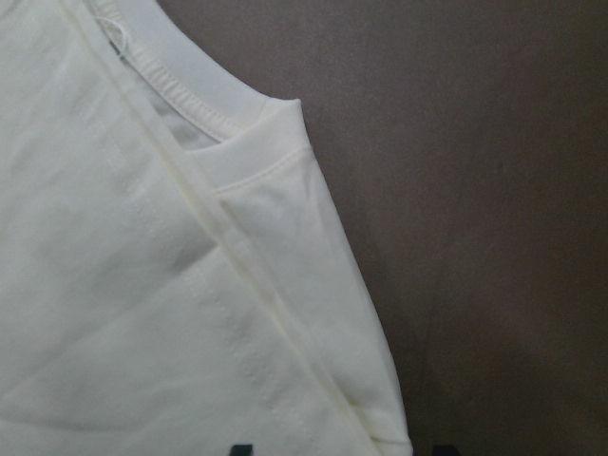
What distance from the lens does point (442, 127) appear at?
180 mm

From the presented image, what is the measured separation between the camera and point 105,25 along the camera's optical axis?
20.9 cm

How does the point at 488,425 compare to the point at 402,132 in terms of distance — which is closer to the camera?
the point at 488,425

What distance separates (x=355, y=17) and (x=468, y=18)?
4.9cm

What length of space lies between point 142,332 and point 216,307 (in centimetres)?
3.1

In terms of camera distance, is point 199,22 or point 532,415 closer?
point 532,415

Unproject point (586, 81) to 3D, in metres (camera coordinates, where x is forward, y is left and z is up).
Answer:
(0.176, -0.113, 0.059)

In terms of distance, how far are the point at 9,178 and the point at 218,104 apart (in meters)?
0.10

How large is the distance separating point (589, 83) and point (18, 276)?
250mm

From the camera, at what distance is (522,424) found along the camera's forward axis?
0.498 feet

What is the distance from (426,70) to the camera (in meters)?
0.19

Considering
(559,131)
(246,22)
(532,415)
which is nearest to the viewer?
(532,415)

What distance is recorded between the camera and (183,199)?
18.4 centimetres

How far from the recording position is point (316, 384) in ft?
0.53

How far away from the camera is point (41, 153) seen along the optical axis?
198mm

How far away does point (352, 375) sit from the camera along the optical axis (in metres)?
0.16

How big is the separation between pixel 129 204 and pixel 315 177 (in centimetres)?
8.0

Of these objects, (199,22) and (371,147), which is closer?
(371,147)

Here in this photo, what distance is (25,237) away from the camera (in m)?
0.19

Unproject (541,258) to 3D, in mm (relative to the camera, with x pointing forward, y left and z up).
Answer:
(163, -88, -12)

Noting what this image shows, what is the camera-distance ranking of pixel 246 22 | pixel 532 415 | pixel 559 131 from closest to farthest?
pixel 532 415 → pixel 559 131 → pixel 246 22

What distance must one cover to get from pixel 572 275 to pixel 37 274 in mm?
213

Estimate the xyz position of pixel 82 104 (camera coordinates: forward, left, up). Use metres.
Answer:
(0.200, 0.102, 0.055)
